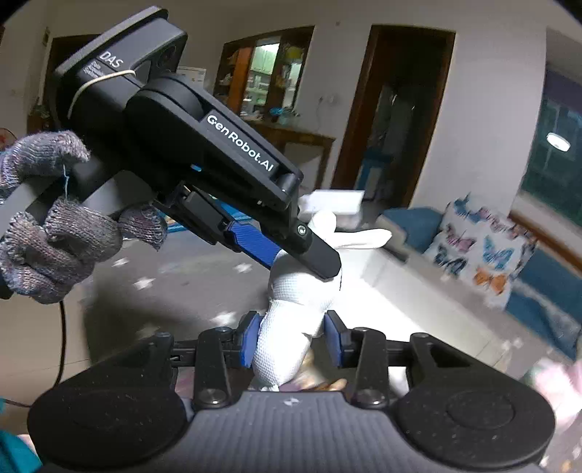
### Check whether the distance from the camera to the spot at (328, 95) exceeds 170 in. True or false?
False.

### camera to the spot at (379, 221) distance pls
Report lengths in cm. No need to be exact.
About 139 cm.

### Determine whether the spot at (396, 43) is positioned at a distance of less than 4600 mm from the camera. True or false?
True.

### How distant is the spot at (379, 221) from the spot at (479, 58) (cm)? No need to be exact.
About 169 cm.

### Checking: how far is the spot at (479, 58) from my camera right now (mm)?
About 1297 mm.

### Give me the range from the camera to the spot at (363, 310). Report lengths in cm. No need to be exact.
About 39 cm.

